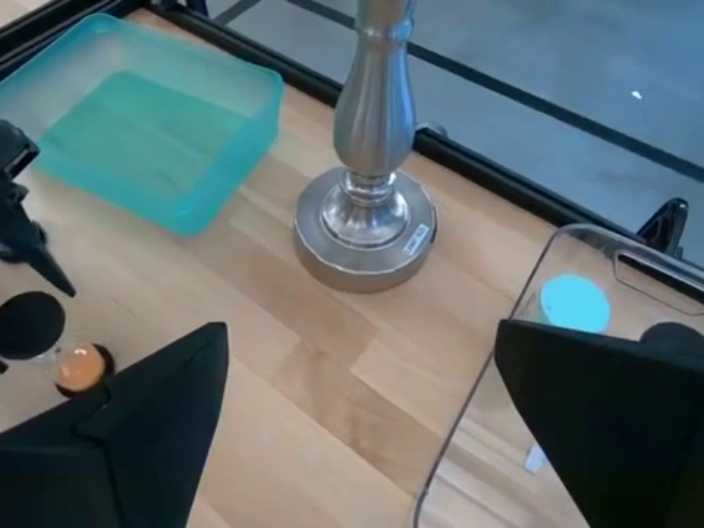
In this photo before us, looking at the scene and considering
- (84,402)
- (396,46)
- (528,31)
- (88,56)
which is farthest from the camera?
(528,31)

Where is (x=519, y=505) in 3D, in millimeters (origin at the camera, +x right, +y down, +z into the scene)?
(119, 172, 346)

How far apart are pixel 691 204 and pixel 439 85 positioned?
3.086 ft

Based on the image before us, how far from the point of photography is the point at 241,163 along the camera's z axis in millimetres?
467

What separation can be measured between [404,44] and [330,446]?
28.2cm

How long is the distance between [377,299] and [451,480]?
0.505 feet

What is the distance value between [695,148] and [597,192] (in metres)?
0.449

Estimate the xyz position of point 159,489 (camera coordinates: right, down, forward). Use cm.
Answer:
(-3.0, 3.4, 7.1)

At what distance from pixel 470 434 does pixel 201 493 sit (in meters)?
0.204

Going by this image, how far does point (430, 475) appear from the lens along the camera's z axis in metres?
0.353

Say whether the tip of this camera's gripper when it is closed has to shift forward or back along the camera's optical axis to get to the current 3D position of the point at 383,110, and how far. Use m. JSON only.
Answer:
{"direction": "forward", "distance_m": 0.204}

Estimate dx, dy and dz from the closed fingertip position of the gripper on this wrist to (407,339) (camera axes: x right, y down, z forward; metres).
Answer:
(0.042, 0.046, 0.298)

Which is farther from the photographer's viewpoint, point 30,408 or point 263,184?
point 263,184

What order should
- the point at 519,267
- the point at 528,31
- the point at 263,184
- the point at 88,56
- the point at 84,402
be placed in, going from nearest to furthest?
the point at 84,402 < the point at 519,267 < the point at 263,184 < the point at 88,56 < the point at 528,31

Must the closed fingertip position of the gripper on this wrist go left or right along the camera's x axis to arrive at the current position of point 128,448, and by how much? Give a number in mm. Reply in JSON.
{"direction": "left", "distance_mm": 34}

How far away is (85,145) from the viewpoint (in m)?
0.501

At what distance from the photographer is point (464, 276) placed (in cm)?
44.2

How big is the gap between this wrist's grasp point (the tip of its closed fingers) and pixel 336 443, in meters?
0.278

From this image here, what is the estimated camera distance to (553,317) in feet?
1.026

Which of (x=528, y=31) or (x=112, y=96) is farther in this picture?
(x=528, y=31)

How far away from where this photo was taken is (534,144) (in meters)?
1.700

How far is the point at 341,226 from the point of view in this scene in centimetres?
41.1

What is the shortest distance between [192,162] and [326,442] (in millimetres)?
316

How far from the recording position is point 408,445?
1.191 ft

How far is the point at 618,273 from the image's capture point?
1.480 feet

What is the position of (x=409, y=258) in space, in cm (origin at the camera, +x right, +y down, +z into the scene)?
(4.9, -0.4, 41.0)

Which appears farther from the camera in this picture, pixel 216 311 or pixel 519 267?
pixel 519 267
